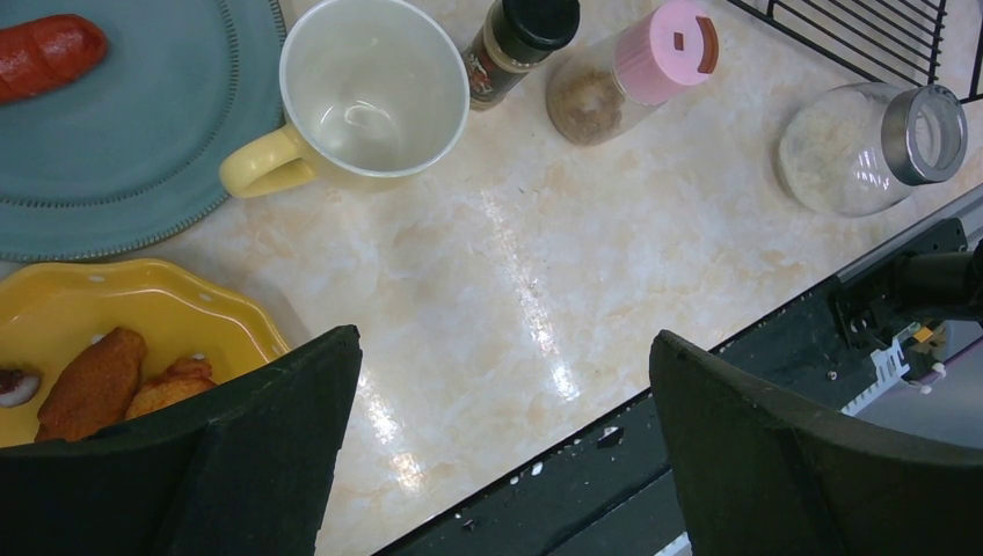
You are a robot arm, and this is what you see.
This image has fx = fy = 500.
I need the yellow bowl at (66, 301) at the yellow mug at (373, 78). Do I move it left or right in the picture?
right

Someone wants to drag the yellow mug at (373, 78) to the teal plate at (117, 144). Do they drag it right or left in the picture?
left

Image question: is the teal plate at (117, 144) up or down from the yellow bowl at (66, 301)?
up

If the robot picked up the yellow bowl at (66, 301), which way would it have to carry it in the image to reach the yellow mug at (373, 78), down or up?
up

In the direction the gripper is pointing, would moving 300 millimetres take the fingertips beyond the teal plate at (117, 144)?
yes

